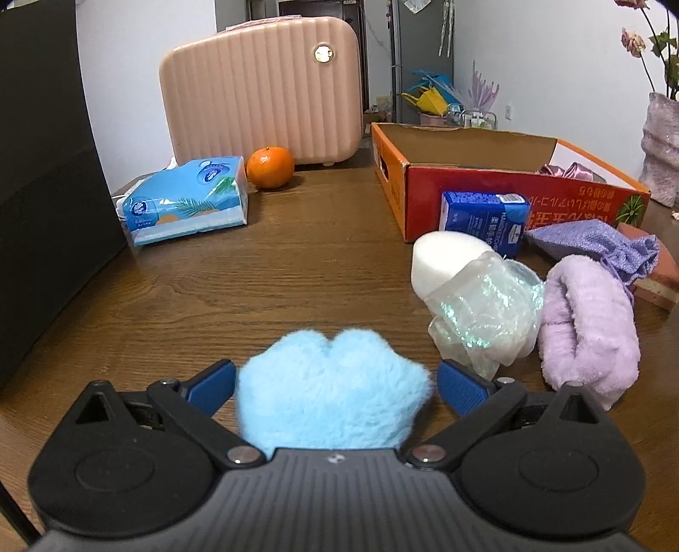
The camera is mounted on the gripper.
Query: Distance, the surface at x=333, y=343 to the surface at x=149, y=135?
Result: 3120 mm.
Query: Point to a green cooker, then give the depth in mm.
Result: Not in the image.
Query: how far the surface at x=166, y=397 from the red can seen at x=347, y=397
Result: Not visible.
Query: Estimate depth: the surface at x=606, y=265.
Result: 154 mm.
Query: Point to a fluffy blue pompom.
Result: x=331, y=391
